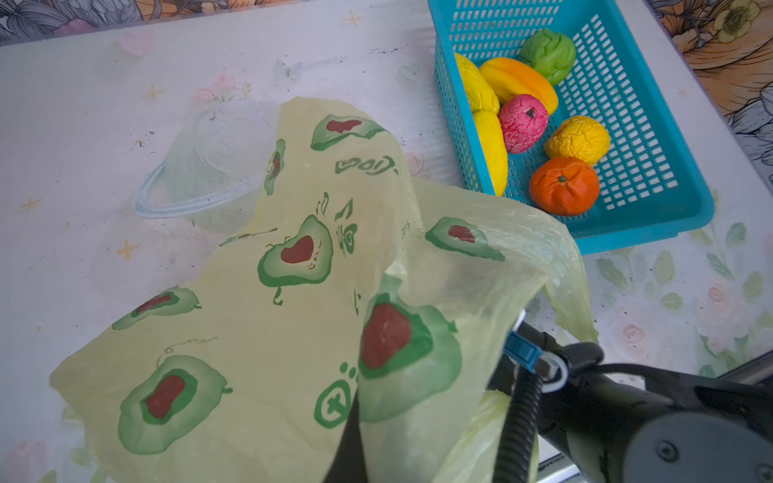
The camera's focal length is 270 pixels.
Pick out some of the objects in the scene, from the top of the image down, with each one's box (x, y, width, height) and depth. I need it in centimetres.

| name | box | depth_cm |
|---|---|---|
| blue plastic basket | [429, 0, 285, 254] | 34.8 |
| green toy vegetable | [519, 29, 57, 57] | 38.9 |
| yellow toy fruit | [455, 53, 45, 61] | 38.3 |
| yellow toy fruit | [479, 57, 79, 58] | 39.9 |
| pink toy fruit | [498, 94, 51, 60] | 36.5 |
| yellow toy fruit | [473, 111, 35, 85] | 36.4 |
| yellow toy fruit | [544, 116, 66, 50] | 35.7 |
| orange toy persimmon | [529, 157, 71, 59] | 33.6 |

